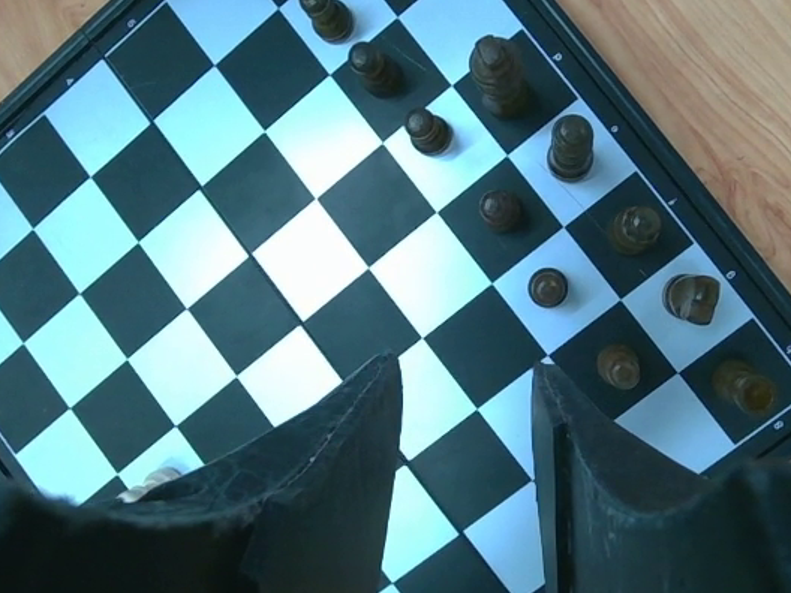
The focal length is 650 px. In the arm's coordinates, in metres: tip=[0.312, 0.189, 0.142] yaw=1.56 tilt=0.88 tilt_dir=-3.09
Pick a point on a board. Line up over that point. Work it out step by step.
Board: pixel (185, 235)
Where the gripper would land: (498, 342)
Offset right in the picture ≈ -0.131 m
Offset up in the picture ≈ 0.044 m
Picture right, in the arm's axes = (cos(yaw), sin(yaw)) = (cos(1.56), sin(1.56)) = (0.011, 1.000)
Picture up, in the arm's axes = (-sin(yaw), cos(yaw)) = (-1.000, 0.011)
Move = offset right × picture right + offset up × picture up = -0.131 × (0.011, 1.000) + 0.044 × (-1.000, 0.011) = (-0.045, -0.131) m
New position = tip + move = (0.312, 0.189) + (-0.045, -0.131) = (0.267, 0.058) m
Length of the move = √((-0.045)² + (-0.131)²) = 0.139 m
Lined up to begin with (within 0.02 m)? 0.139 ≥ 0.02, so no
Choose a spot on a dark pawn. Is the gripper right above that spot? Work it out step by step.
Dark pawn: pixel (330, 15)
Where the gripper would land: (498, 342)
Offset right in the picture ≈ -0.062 m
Offset up in the picture ≈ 0.124 m
Picture right, in the arm's axes = (cos(yaw), sin(yaw)) = (cos(1.56), sin(1.56)) = (0.011, 1.000)
Picture up, in the arm's axes = (-sin(yaw), cos(yaw)) = (-1.000, 0.011)
Move = offset right × picture right + offset up × picture up = -0.062 × (0.011, 1.000) + 0.124 × (-1.000, 0.011) = (-0.125, -0.061) m
New position = tip + move = (0.312, 0.189) + (-0.125, -0.061) = (0.187, 0.128) m
Length of the move = √((-0.125)² + (-0.061)²) = 0.139 m
Lined up (within 0.02 m)? 0.139 ≥ 0.02, so no
